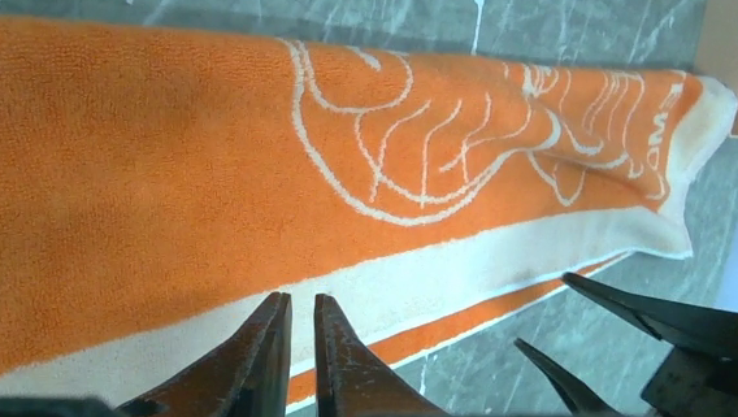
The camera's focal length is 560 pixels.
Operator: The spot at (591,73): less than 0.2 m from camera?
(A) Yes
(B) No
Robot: (B) No
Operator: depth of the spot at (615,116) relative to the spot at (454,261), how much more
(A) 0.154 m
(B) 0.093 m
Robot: (B) 0.093 m
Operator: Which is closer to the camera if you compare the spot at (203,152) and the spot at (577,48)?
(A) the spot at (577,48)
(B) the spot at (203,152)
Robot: (B) the spot at (203,152)
